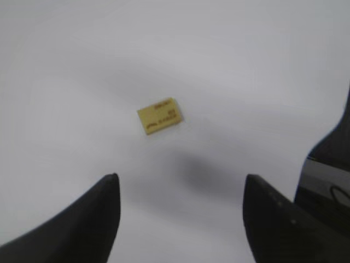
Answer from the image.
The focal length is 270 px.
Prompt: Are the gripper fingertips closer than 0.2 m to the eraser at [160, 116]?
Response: yes

